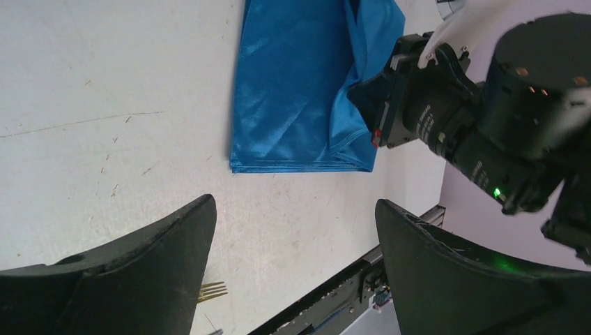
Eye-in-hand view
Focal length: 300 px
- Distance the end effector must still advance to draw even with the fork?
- The fork is 1.1 inches ahead.
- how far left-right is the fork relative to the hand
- That's 3.7 inches to the left.
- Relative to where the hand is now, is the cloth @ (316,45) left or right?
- Going by the photo, right.
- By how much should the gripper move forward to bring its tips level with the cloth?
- Approx. 10.7 inches.
